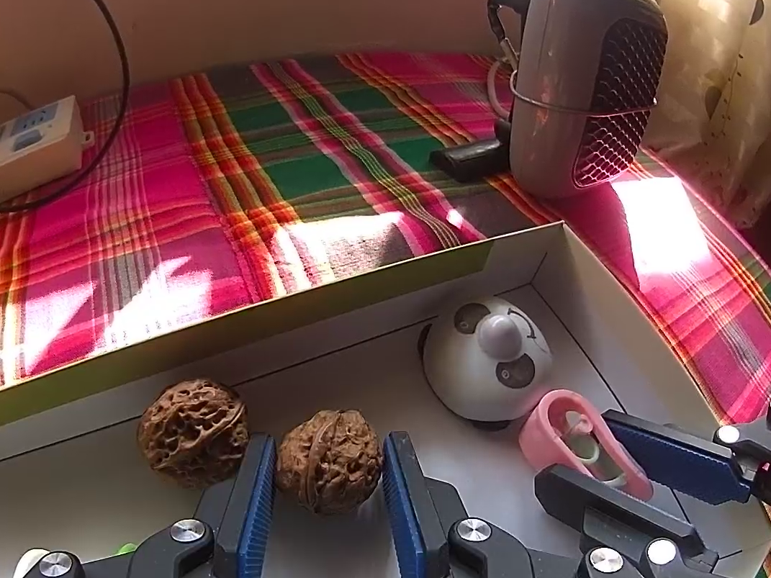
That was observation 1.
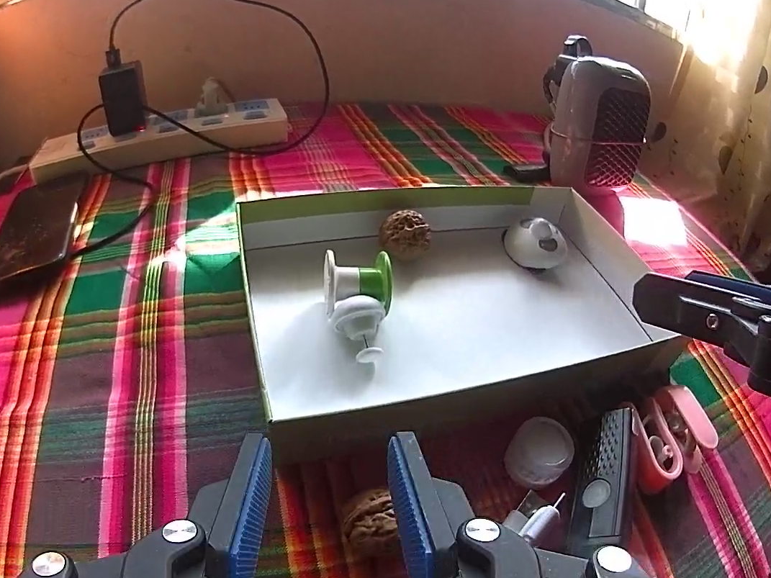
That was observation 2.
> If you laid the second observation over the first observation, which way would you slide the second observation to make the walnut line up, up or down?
down
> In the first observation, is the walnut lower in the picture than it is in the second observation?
yes
